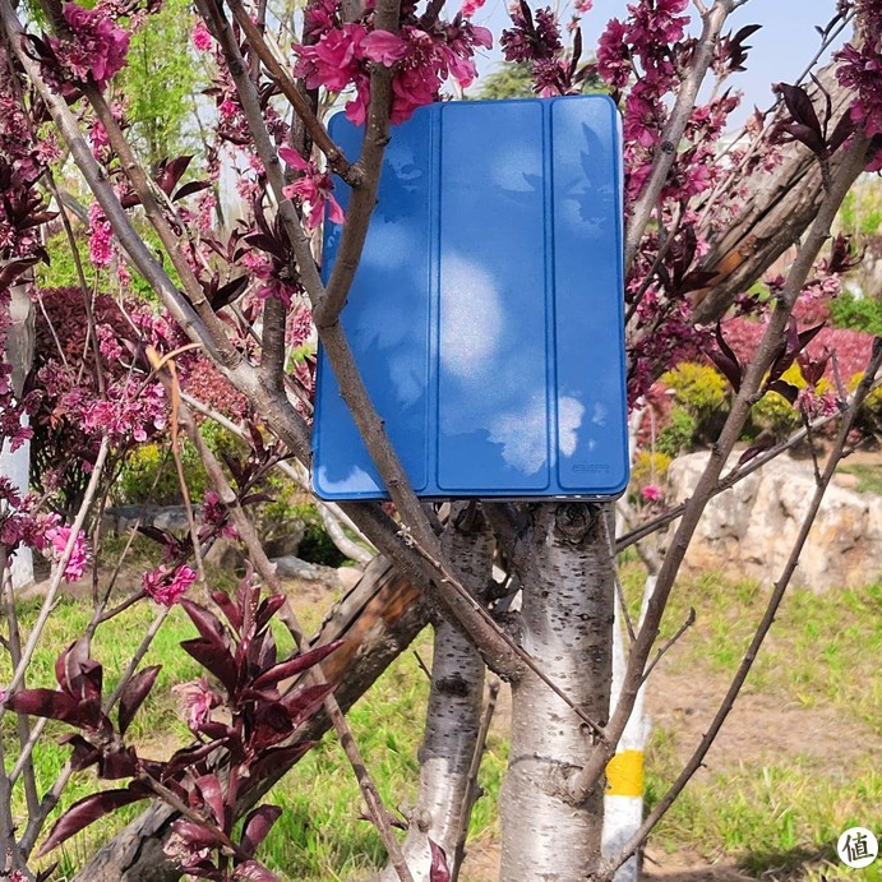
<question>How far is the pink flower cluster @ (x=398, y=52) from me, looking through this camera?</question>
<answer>737 mm</answer>
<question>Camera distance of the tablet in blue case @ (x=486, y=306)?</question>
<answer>885 mm</answer>
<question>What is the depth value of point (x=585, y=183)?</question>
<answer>894 mm</answer>
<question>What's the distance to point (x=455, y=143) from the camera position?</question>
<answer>903 mm</answer>
